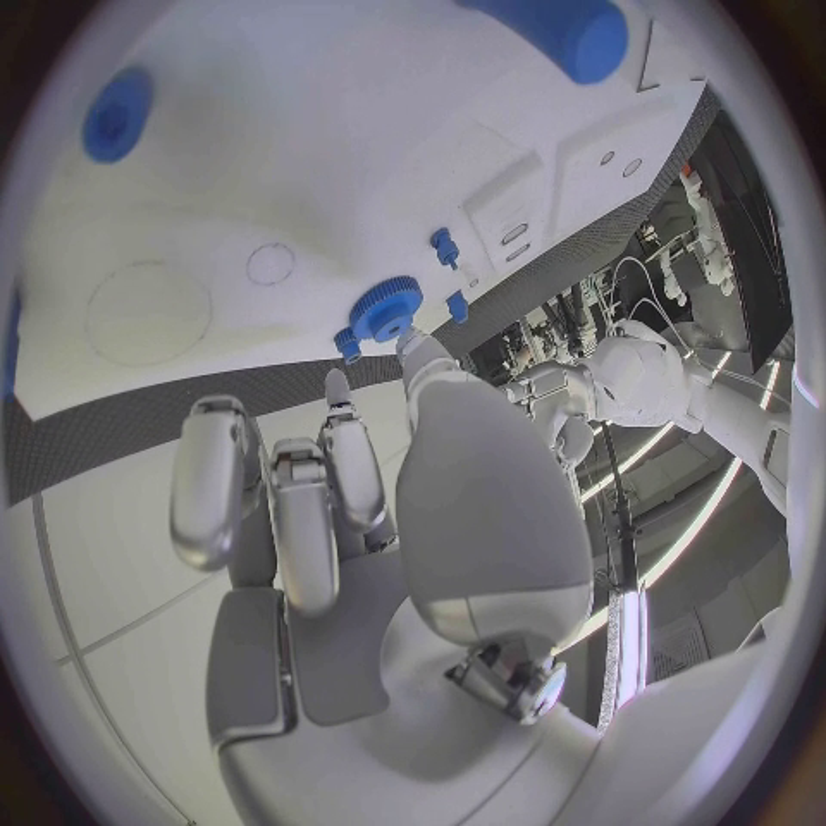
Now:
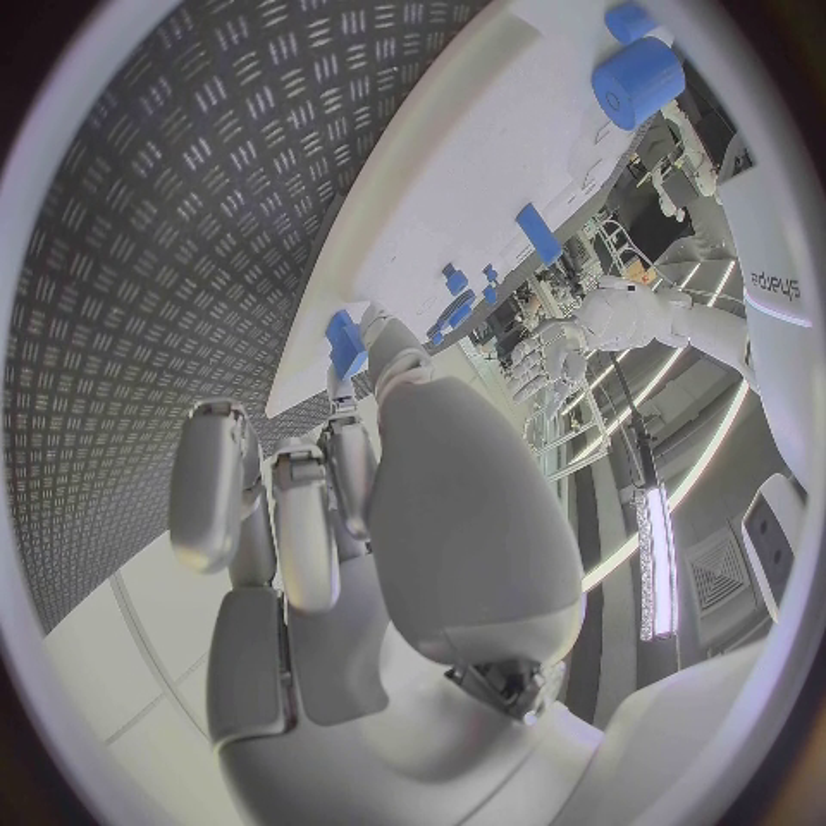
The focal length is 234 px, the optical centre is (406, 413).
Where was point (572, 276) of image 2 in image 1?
[571, 328]
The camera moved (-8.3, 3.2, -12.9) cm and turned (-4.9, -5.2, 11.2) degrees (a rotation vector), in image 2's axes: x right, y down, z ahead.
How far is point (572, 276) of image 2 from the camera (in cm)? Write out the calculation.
In image 1: (571, 328)
Lens distortion: too large to triangulate
Estimated depth: about 70.8 cm
